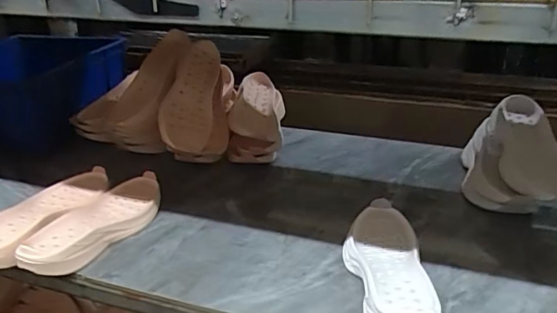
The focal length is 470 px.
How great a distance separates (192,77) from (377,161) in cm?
43.3

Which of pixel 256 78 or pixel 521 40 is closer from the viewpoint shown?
pixel 521 40

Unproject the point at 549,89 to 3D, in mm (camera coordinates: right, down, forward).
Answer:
(1140, -281, 1980)

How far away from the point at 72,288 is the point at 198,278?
0.188 m

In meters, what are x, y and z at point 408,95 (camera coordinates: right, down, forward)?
(0.562, -0.263, 2.031)

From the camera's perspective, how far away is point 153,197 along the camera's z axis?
0.830 meters

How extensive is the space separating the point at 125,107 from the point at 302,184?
0.463m

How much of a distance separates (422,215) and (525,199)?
175 millimetres

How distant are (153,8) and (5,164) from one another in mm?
708

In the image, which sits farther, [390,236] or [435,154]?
[435,154]

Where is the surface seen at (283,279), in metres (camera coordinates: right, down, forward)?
(0.006, 0.172, 0.659)

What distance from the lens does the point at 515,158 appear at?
0.836m

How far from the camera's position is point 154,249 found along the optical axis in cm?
72.6

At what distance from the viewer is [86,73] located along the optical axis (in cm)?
123.1

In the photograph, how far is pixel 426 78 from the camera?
2.111m

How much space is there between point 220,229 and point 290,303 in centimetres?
20.6

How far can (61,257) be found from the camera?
65.4cm

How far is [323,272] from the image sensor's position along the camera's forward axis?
670 millimetres

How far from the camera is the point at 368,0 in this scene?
38.7 centimetres

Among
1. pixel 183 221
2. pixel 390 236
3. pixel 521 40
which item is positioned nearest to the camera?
pixel 521 40

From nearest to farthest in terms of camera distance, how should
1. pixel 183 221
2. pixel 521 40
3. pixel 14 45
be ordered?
pixel 521 40 < pixel 183 221 < pixel 14 45

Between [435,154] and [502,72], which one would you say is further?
[502,72]

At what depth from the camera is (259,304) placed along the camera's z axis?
2.016ft
